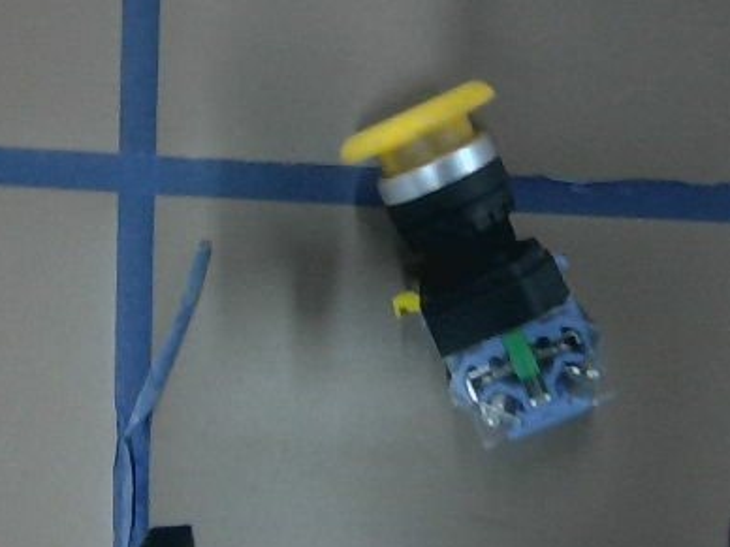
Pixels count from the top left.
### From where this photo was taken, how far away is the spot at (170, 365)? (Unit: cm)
approximately 22.6 cm

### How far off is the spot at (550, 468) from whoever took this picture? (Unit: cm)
approximately 22.2 cm

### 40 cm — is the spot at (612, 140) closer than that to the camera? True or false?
true

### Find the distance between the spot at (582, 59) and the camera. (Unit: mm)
approximately 212 mm

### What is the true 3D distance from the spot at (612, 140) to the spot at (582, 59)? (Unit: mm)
approximately 21 mm

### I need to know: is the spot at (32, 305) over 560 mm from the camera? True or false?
false

